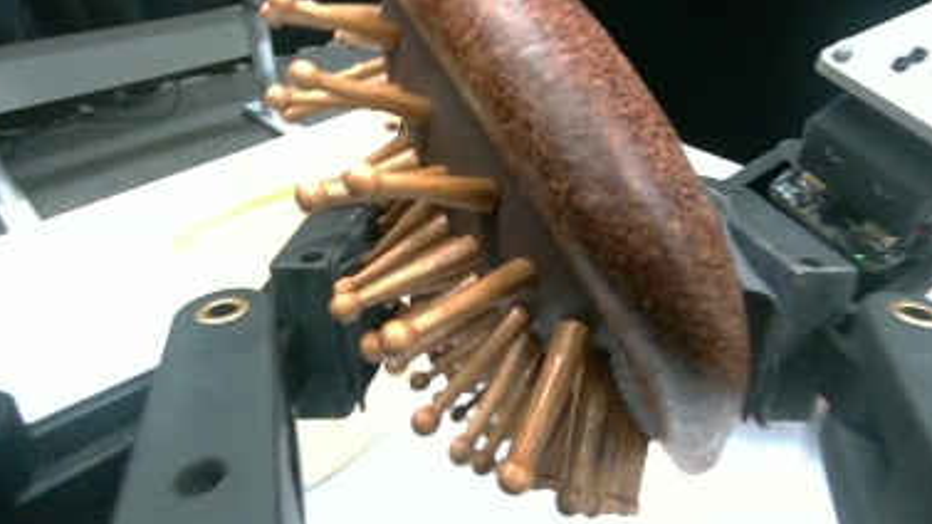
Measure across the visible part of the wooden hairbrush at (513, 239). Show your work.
Actual span ≈ 9.7 cm
Edges: (376, 8), (644, 458)
Span in pixels = √((644 − 376)² + (458 − 8)²) = 524 px
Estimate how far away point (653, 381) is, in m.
0.07
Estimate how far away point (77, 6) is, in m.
1.54
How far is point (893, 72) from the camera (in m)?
0.15
